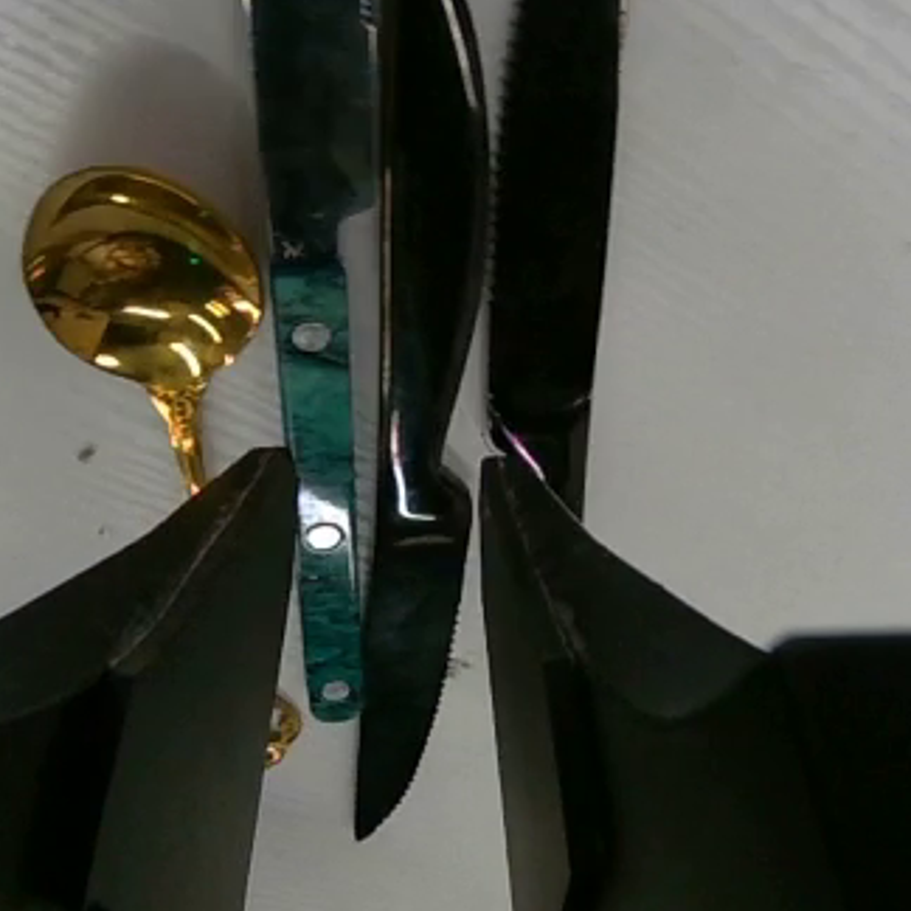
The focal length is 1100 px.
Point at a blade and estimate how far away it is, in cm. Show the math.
Location: (560, 94)
Opposite edges: (501, 109), (613, 119)
Apparent span = √((613 − 501)² + (119 − 109)²) = 112 px
True span ≈ 1.8 cm
Depth = focal length × true span / apparent span = 1100 × 1.8 / 112 = 17.7 cm
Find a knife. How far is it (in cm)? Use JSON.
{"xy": [434, 127], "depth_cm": 16.6}
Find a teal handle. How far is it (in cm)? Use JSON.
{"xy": [305, 288], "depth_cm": 17.5}
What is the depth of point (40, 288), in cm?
15.6
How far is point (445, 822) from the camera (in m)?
0.283
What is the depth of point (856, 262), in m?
0.197
